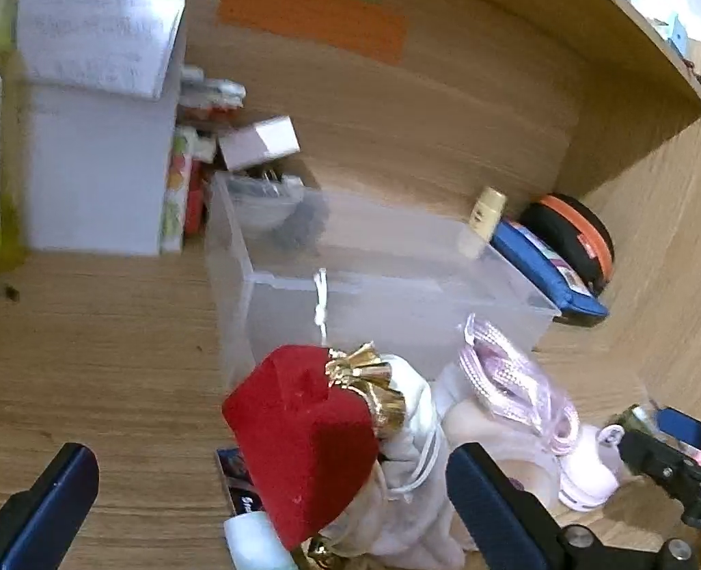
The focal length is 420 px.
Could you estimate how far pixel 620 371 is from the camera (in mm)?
445

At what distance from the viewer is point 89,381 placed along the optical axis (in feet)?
0.64

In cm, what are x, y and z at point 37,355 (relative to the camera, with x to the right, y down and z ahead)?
(-18.3, 3.9, 19.5)

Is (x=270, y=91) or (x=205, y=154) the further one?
(x=270, y=91)

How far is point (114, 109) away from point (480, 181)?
46.6 centimetres

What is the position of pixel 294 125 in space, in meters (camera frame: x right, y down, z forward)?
(-0.056, -0.178, 0.441)

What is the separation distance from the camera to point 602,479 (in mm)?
219

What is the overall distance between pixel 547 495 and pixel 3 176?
385mm

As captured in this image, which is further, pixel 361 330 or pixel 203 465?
pixel 361 330

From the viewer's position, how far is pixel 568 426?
0.23 metres

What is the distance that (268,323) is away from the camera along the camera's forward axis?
0.701 ft

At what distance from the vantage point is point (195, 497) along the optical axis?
0.539ft

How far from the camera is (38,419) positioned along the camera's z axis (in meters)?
0.16

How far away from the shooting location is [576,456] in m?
0.23

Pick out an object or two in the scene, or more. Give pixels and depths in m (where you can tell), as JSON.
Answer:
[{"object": "gold tie", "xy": [385, 411]}, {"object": "white drawstring bag", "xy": [400, 487], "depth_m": 0.156}]

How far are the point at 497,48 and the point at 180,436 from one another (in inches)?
21.59

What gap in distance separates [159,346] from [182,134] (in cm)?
17.6

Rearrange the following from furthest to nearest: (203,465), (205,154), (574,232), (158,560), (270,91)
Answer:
(574,232) → (270,91) → (205,154) → (203,465) → (158,560)
